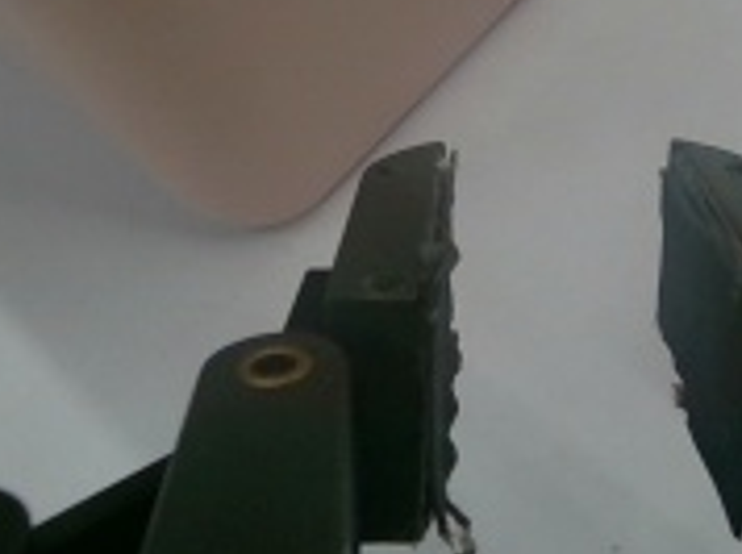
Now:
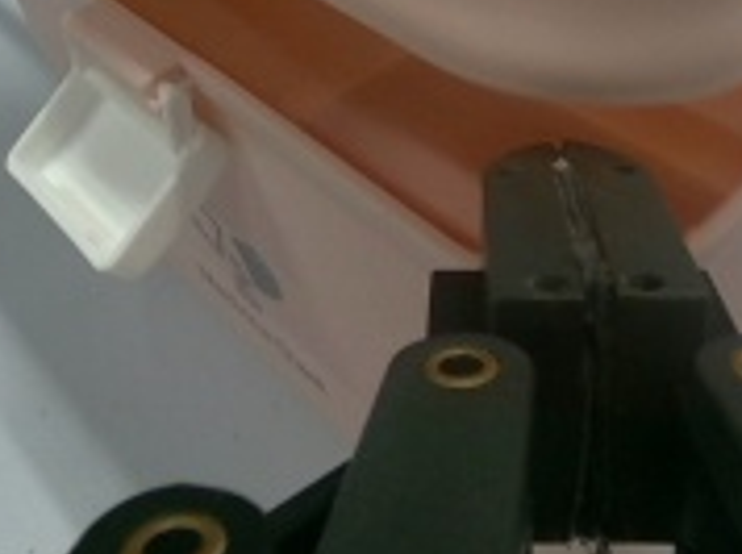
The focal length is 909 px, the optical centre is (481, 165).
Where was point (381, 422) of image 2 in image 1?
on the gripper
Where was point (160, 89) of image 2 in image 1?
out of view
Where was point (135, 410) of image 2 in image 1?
out of view
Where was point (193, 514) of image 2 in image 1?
on the gripper
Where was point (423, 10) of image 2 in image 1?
out of view
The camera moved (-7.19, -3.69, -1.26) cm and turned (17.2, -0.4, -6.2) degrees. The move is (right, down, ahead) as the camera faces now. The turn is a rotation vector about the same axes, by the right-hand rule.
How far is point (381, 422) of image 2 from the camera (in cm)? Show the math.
Same point in image 1: it moves with the camera, so can't triangulate
Depth ≈ 6.5 cm
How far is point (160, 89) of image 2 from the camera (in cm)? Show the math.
Same point in image 1: out of view, so can't triangulate
Depth ≈ 15.6 cm
